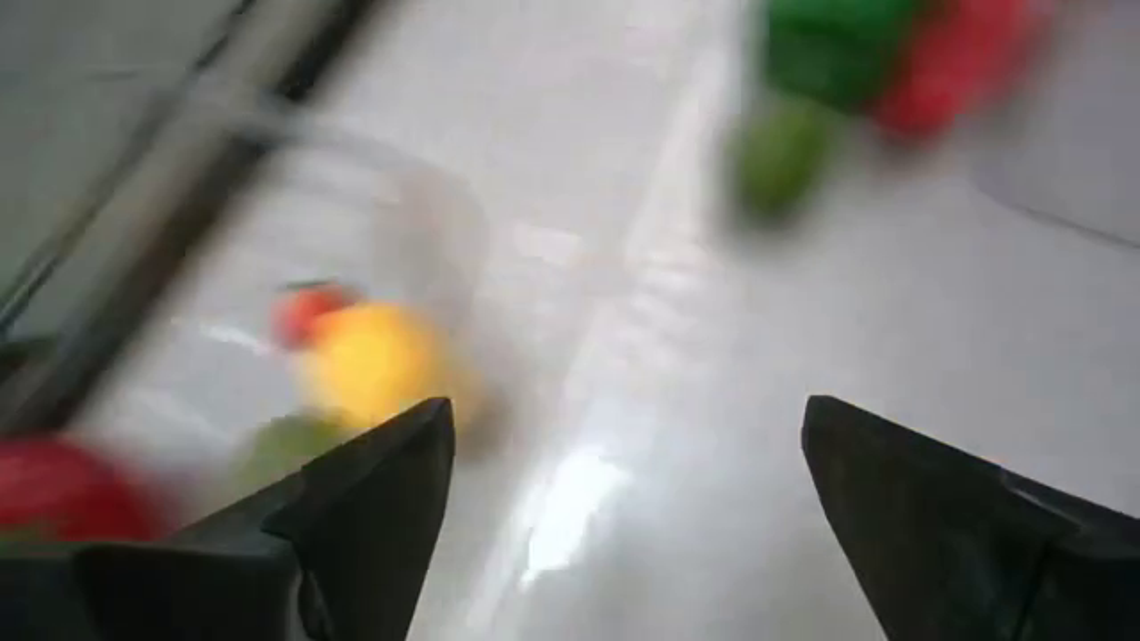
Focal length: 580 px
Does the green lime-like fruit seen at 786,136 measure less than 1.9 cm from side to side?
no
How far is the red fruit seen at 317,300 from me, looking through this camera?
It's roughly 26.4 cm from the lens.
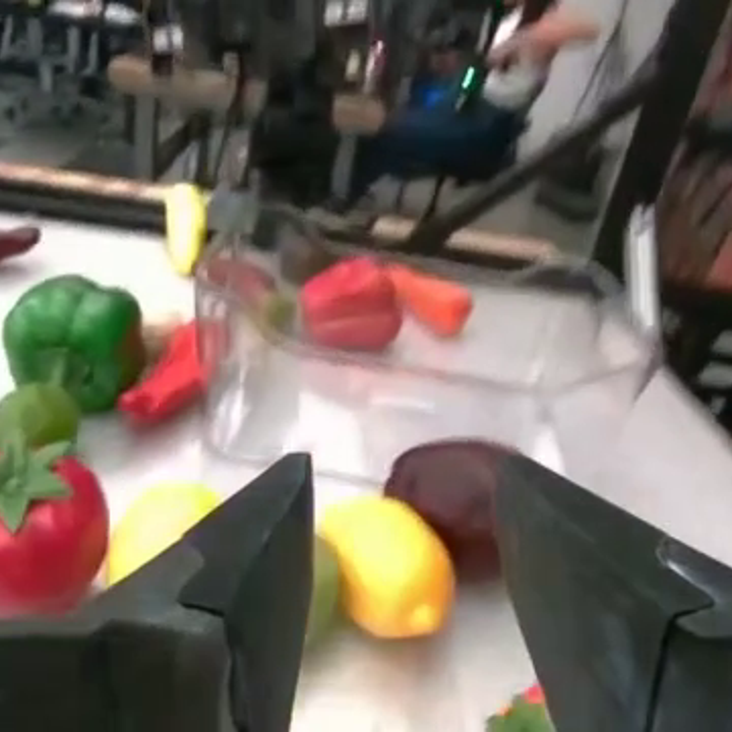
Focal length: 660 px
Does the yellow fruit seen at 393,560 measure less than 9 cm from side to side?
yes
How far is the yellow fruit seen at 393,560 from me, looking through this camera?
It's roughly 27.2 cm from the lens.
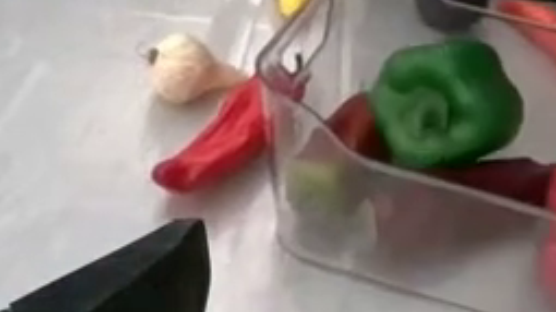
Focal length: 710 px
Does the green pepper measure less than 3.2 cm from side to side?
no
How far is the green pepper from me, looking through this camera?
It's roughly 37.2 cm from the lens.
